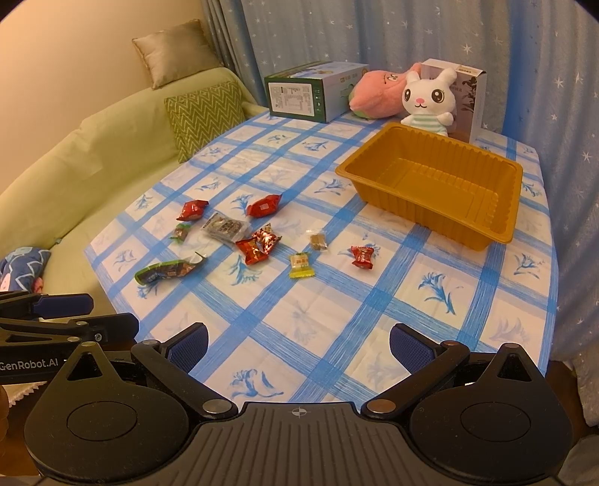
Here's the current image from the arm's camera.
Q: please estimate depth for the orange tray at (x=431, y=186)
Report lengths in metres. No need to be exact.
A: about 0.45 m
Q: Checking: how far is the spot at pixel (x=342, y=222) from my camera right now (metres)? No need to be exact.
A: about 0.43 m
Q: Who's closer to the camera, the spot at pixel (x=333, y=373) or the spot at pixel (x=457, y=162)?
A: the spot at pixel (x=333, y=373)
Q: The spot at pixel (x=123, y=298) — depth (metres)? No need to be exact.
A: about 0.39 m
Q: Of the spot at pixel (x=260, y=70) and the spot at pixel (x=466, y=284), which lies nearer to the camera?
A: the spot at pixel (x=466, y=284)
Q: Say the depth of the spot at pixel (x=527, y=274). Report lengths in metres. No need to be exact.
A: about 0.30 m
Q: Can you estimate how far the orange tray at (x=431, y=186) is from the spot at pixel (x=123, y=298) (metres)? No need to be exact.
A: about 0.56 m
